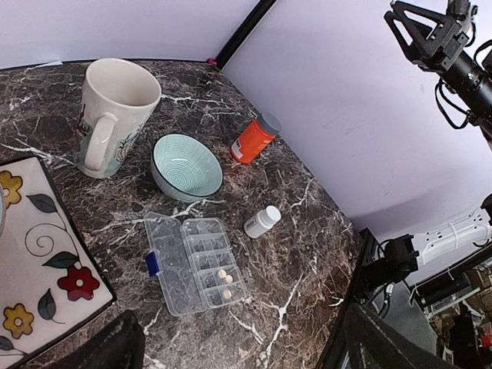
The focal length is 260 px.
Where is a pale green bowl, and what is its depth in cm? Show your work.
Pixel: (185, 168)
Endpoints: (157, 141), (211, 195)
Apparent size = √((211 - 157)² + (195 - 141)²) = 76 px
Actual size ≈ 10.8 cm
Depth = focal length · actual size / apparent size = 260 · 10.8 / 76 = 36.9 cm
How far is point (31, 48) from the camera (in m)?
0.335
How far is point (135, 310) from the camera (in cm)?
26.0
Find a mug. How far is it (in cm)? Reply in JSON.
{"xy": [120, 91], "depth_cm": 29.9}
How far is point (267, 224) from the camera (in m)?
0.412
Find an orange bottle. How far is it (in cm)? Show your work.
Pixel: (264, 128)
Endpoints: (235, 159), (275, 117)
Apparent size = √((275 - 235)² + (159 - 117)²) = 58 px
Actual size ≈ 11.6 cm
Depth = focal length · actual size / apparent size = 260 · 11.6 / 58 = 52.0 cm
